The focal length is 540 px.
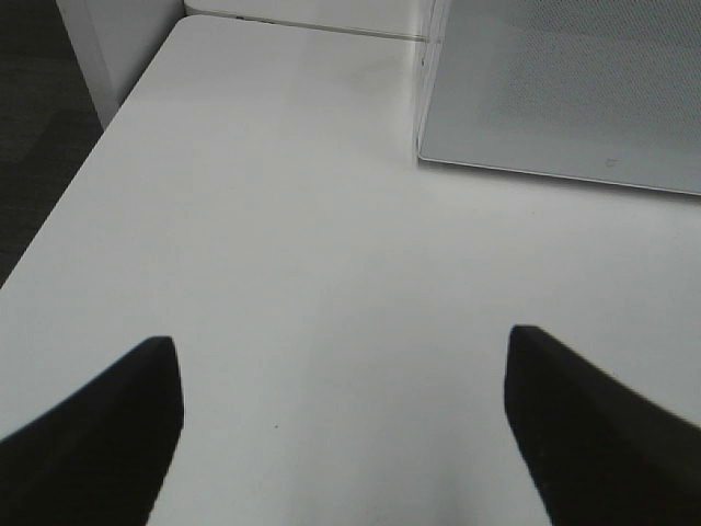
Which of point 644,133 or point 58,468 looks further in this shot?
point 644,133

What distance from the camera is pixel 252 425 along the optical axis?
360mm

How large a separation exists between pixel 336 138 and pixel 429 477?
34.4 cm

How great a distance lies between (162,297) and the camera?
424 millimetres

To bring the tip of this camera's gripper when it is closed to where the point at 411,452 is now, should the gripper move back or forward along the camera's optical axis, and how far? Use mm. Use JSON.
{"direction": "forward", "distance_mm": 232}

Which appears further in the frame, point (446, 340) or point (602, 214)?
point (602, 214)

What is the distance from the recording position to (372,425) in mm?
363

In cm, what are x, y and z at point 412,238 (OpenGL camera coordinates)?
(5.7, 0.1, -47.7)

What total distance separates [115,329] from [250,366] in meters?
0.11

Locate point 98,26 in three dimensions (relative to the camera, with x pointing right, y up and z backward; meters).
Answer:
(-0.250, 0.212, -0.544)

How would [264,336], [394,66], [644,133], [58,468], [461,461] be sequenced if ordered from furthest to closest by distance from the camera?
[394,66] > [644,133] > [264,336] > [461,461] > [58,468]

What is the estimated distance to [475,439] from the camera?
360 millimetres

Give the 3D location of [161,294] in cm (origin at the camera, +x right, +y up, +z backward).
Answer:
(-14.7, -4.3, -42.6)

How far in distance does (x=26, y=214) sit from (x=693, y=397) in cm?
158.9

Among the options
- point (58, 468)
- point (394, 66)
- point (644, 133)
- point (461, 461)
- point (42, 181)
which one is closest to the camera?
point (58, 468)

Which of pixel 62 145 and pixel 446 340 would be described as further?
pixel 62 145

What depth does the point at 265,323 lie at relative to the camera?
1.351 ft

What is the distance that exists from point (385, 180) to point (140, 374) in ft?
1.45

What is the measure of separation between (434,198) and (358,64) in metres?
0.24

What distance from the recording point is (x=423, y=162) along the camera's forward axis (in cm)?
54.5

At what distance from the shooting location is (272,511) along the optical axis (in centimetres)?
32.6

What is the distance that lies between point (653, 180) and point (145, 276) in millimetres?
463

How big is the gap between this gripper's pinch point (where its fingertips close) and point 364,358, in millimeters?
281

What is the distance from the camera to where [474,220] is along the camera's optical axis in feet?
1.62

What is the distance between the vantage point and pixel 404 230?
48.2 cm

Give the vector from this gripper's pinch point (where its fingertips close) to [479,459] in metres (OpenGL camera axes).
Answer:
(0.085, -0.111, -0.231)

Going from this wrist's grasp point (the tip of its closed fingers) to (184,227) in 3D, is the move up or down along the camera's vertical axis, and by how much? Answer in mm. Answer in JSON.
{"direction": "up", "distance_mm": 42}
